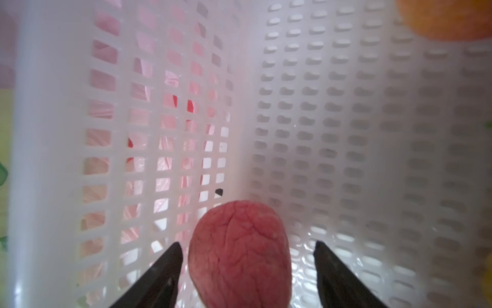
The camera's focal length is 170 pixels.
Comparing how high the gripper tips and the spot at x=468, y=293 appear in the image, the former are higher.
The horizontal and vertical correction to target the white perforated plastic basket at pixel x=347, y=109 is 6.4cm to the right and 6.1cm up.
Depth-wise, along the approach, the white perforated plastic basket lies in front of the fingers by 5.0cm.
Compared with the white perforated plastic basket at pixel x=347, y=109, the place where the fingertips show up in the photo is lower.
